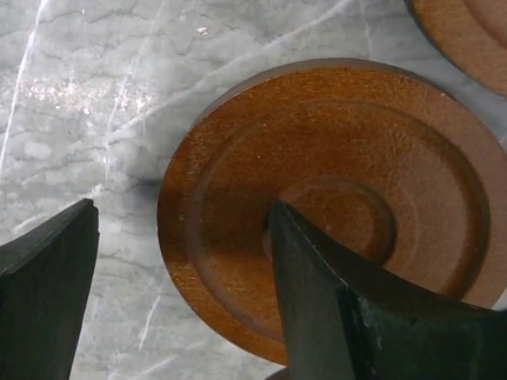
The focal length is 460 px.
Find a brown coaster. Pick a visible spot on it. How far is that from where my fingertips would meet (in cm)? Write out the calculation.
Where the fingertips would meet: at (183, 211), depth ~ 14.9 cm
Brown coaster: at (387, 164), depth ~ 13.8 cm
Forward = object depth - fingertip depth = 13.8 - 14.9 = -1.1 cm
Right of the fingertips ~ 6.2 cm
Down from the fingertips ~ -1.5 cm
Straight-line distance = sqrt(forward**2 + right**2 + down**2) = sqrt((-1.1)**2 + 6.2**2 + (-1.5)**2) = 6.5 cm
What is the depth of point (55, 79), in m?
0.154
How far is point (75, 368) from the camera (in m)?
0.206
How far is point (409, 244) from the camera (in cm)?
14.6
